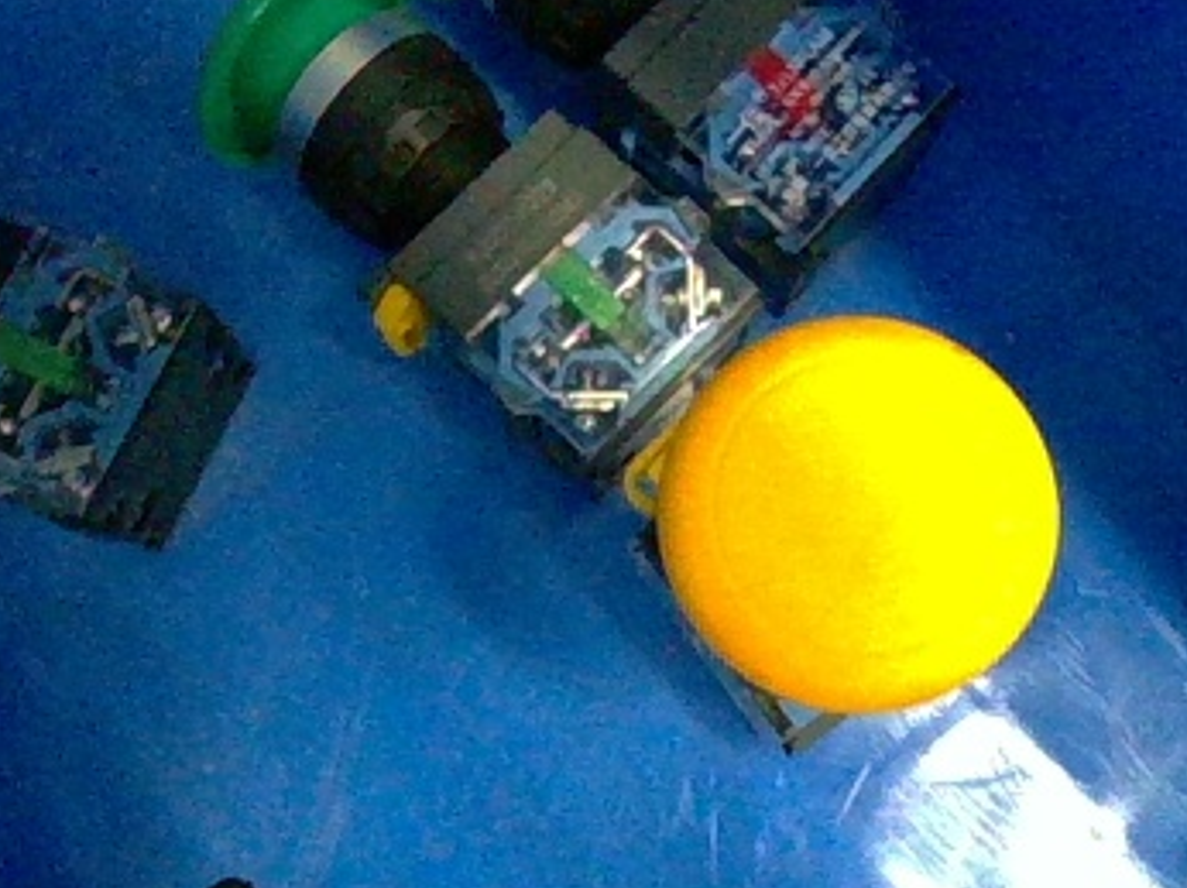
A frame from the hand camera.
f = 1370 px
Width across the yellow button at (855, 516), please. Measure in cm.
3.7
Measure the yellow button at (855, 516) to the green-capped button at (341, 63), straight line. Measure in cm.
10.5
How far does the camera sit from the yellow button at (855, 516) in cm?
12.4
